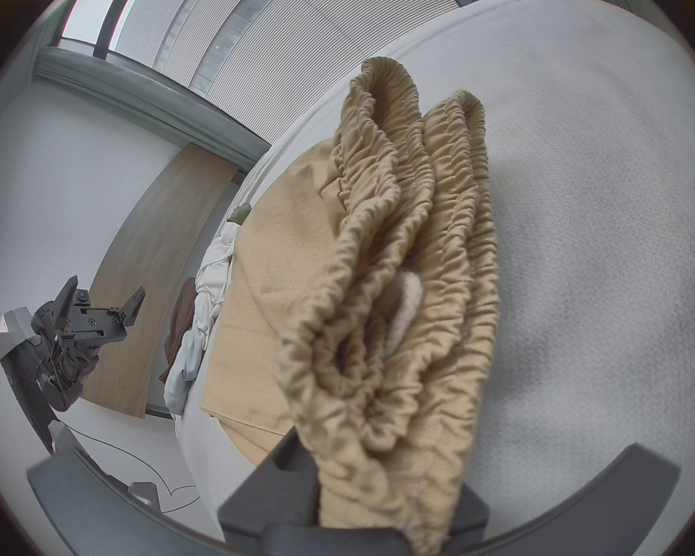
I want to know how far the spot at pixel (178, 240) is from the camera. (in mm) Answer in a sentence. Measured from the camera, the spot at pixel (178, 240) is 853 millimeters away.
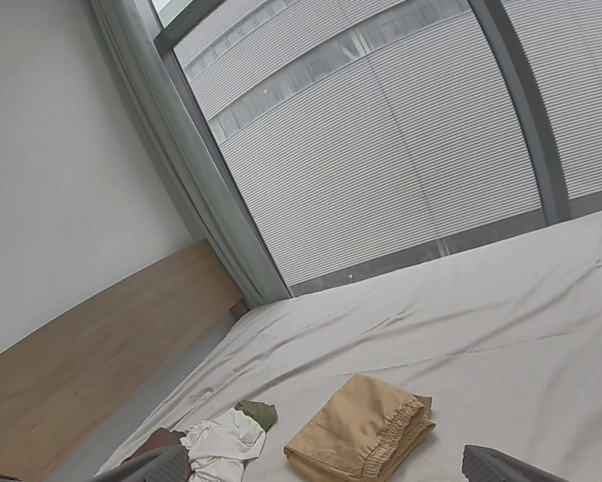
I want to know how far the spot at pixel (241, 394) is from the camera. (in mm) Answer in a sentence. Measured from the camera, the spot at pixel (241, 394) is 827 millimeters away.
